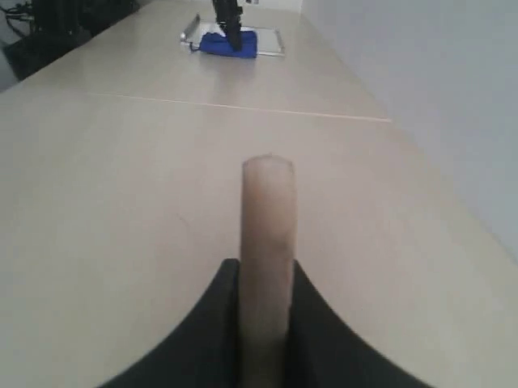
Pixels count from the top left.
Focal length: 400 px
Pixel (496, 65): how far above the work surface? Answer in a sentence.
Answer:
Pixel (496, 65) is 162 mm above the work surface.
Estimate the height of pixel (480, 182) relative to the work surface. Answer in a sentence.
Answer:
Relative to the work surface, the height of pixel (480, 182) is 36 mm.
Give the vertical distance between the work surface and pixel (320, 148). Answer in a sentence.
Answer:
Pixel (320, 148) is 0 mm above the work surface.
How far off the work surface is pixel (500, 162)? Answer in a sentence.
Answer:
Measured up from the work surface, pixel (500, 162) is at 72 mm.
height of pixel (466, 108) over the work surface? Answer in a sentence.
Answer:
Measured up from the work surface, pixel (466, 108) is at 100 mm.
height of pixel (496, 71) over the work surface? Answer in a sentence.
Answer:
Pixel (496, 71) is 156 mm above the work surface.
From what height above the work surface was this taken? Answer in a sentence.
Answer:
The lens's height over the work surface is 258 mm.
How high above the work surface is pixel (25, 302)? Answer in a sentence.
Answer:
Relative to the work surface, the height of pixel (25, 302) is 0 mm.
